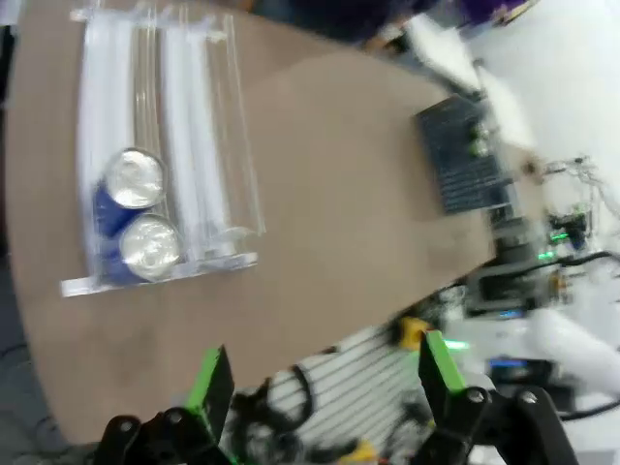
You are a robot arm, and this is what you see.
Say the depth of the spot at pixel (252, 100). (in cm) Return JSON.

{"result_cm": 51}

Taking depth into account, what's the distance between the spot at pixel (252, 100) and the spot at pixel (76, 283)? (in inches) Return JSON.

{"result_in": 15}

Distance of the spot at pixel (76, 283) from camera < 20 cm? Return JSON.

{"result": false}

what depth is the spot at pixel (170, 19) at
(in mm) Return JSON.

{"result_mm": 422}

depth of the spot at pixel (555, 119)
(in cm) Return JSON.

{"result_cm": 341}

